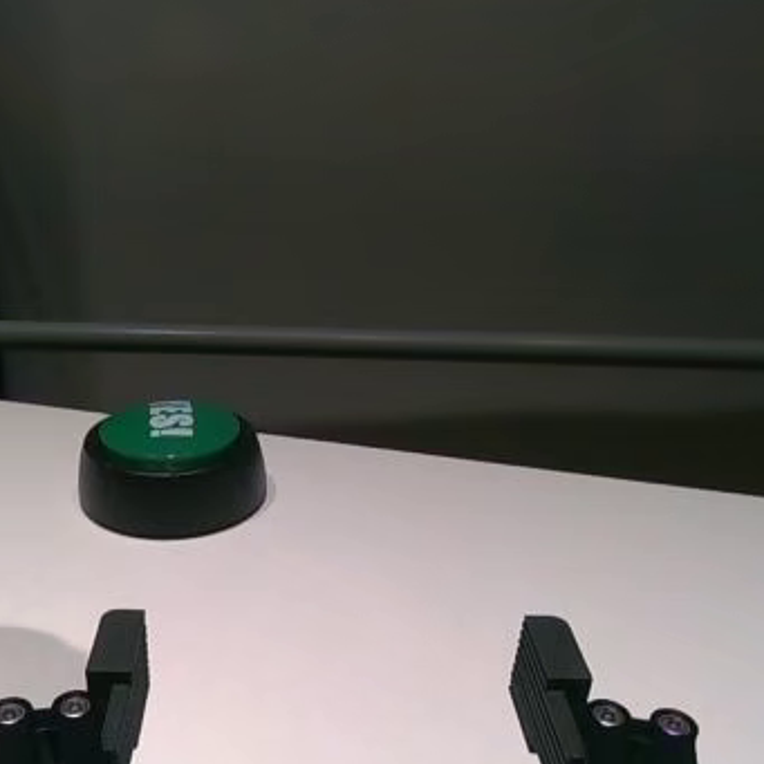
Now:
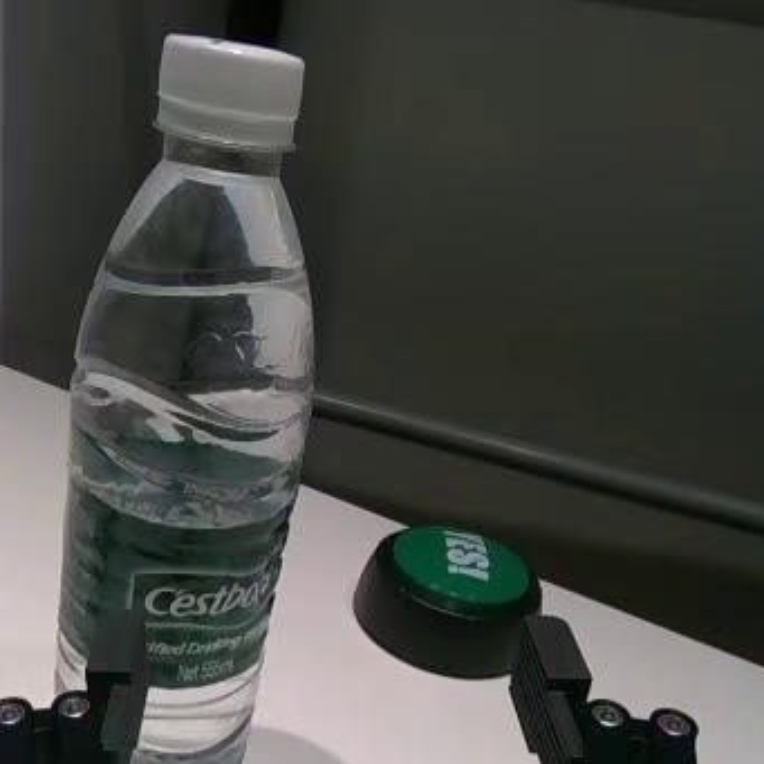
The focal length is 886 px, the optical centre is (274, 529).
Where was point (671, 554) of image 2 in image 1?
[468, 412]
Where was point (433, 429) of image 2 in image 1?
[198, 336]
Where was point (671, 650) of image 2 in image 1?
[406, 471]
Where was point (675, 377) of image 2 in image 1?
[427, 239]
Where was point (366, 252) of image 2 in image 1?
[103, 178]
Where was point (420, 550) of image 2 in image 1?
[129, 428]
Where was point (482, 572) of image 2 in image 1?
[186, 429]
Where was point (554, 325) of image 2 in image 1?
[302, 213]
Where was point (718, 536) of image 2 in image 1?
[505, 384]
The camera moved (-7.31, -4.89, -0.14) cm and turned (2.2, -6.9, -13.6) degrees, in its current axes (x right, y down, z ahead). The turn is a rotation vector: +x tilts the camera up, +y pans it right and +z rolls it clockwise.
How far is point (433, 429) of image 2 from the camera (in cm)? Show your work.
In image 1: (198, 336)
Lens distortion: small
Corrected for the turn = (198, 336) rotated by (-2.2, 6.9, 13.6) degrees = (347, 371)
Disparity in x = 347 - 433 = -86 px
Pixels from centre = 347 - 274 = 73 px
Depth = (focal length · move right - pixels from centre · move ahead) / disparity = (886 · (-7.31) - 73 · (-0.14)) / (-86) = (-6476.66 - (-10.22)) / (-86) = -6466.44 / (-86) = 75.2 cm
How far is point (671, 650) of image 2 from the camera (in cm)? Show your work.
In image 1: (406, 471)
Lens distortion: small
Corrected for the turn = (406, 471) rotated by (-2.2, 6.9, 13.6) degrees = (523, 550)
Disparity in x = 523 - 671 = -148 px
Pixels from centre = 523 - 274 = 249 px
Depth = (focal length · move right - pixels from centre · move ahead) / disparity = (886 · (-7.31) - 249 · (-0.14)) / (-148) = (-6476.66 - (-34.86)) / (-148) = -6441.8 / (-148) = 43.5 cm
